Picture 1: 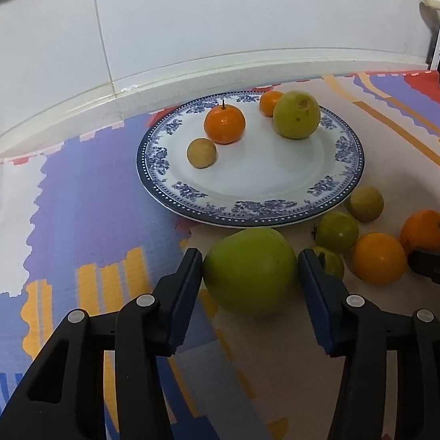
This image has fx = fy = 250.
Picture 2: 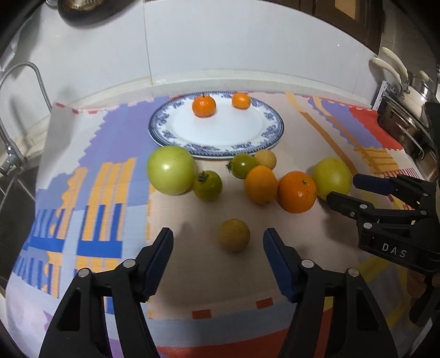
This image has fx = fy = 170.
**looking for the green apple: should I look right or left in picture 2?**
right

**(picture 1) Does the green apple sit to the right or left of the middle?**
right

